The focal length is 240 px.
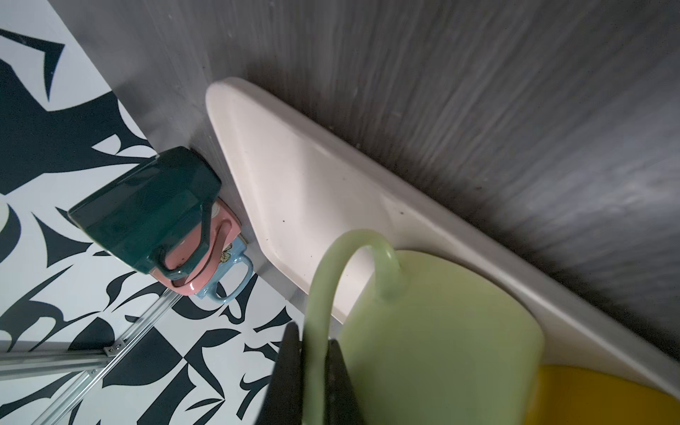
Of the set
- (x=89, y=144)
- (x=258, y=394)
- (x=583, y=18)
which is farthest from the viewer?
(x=258, y=394)

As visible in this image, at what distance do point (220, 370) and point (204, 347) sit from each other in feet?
0.256

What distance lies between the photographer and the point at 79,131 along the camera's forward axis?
0.335 m

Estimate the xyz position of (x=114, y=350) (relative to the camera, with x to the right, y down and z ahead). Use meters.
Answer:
(-0.565, 0.343, 0.642)

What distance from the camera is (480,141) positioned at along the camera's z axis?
0.223 feet

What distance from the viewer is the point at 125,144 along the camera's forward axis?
1.292 ft

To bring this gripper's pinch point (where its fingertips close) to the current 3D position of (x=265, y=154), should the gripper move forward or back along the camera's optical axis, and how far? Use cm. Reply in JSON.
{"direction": "forward", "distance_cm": 5.7}

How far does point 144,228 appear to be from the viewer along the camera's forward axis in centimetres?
21.3

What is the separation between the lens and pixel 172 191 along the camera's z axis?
0.752ft

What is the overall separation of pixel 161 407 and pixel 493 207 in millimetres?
871

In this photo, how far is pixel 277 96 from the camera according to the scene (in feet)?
0.366

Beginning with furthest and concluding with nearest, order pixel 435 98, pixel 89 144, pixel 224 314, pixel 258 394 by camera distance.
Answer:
1. pixel 224 314
2. pixel 258 394
3. pixel 89 144
4. pixel 435 98

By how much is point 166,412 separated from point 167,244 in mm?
655

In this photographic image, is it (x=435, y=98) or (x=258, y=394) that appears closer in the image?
(x=435, y=98)

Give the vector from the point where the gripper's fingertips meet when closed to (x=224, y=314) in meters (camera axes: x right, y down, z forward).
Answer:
(-0.306, 0.237, 0.641)

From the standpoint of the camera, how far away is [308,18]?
0.076m

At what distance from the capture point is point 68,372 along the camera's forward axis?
0.568 meters

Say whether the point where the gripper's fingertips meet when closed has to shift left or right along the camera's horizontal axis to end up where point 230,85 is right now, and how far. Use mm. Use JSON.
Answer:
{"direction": "left", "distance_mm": 40}

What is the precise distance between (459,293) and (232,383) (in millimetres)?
769

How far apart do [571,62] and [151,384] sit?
35.91 inches

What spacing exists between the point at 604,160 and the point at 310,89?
8.9 centimetres

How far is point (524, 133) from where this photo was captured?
0.060 metres

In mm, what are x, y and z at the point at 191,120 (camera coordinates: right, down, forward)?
(-114, -75, 203)

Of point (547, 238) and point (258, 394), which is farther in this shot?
point (258, 394)

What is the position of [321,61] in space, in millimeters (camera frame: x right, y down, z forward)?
(-1, -50, 83)

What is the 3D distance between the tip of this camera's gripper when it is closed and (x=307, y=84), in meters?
0.099

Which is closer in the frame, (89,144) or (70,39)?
(70,39)
